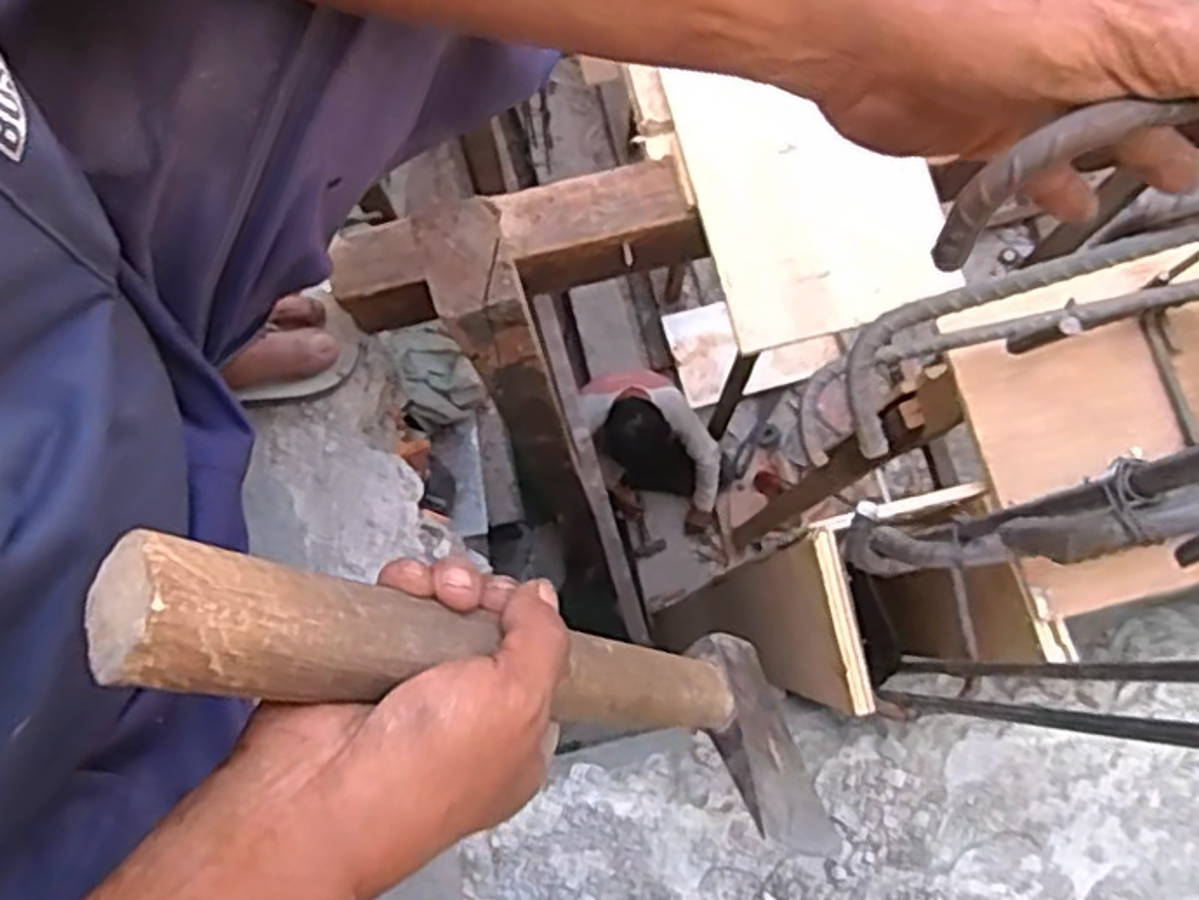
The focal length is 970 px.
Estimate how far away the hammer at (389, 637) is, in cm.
36.2
